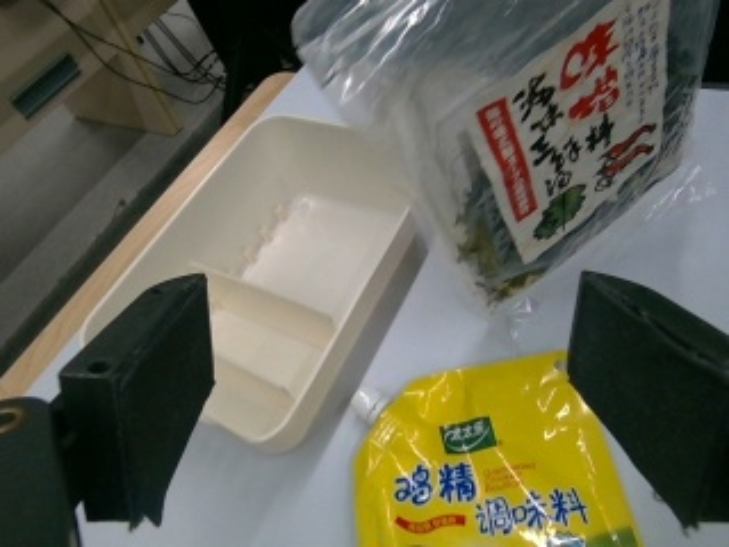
Is it point <616, 406> or point <310, 447> that's farther from the camera? Reply in plain English. Seen from the camera, of point <616, 406> and point <310, 447> the further one is point <310, 447>.
What's the depth of point <23, 507> in this frame? Reply in plain English. From the lens, point <23, 507> is about 4.6 centimeters away.
How far is point <652, 333> from me, looking through this camera? Reply in plain English. The range from the camera to point <652, 333> is 7.6 centimeters.
What distance separates point <215, 525> from point <465, 165>? Reply in plain English. The actual distance between point <215, 525> and point <465, 165> is close to 26.6 centimeters.
How far into the scene is point <215, 525>, counting from the camera? Reply in plain English. From the viewpoint of this photo, point <215, 525> is 30.9 centimeters away.
Estimate the distance between the camera and point <465, 165>. Reply in plain English. From the viewpoint of this photo, point <465, 165> is 23.4 centimeters away.
What depth does the camera see point <561, 497> at? Reply in plain English. The camera sees point <561, 497> at a depth of 27.3 centimeters.
Between point <561, 497> and point <652, 333>, what's the distance? Reply in plain English. Point <652, 333> lies at a distance from point <561, 497> of about 23.5 centimeters.
